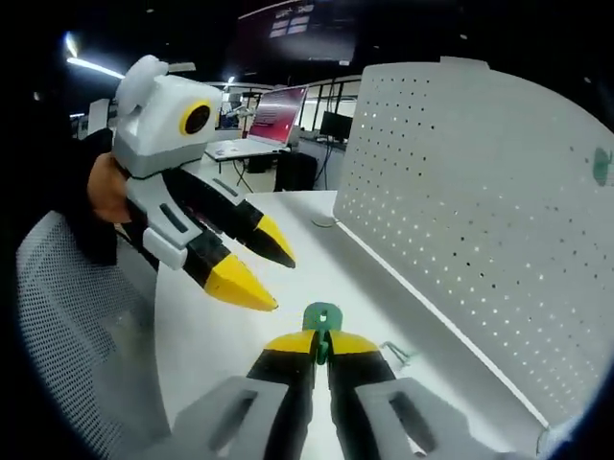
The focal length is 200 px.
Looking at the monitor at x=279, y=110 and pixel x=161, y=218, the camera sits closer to pixel x=161, y=218.
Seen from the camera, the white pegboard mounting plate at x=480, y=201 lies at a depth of 7.7 inches.
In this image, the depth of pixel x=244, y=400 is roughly 1.8 inches.
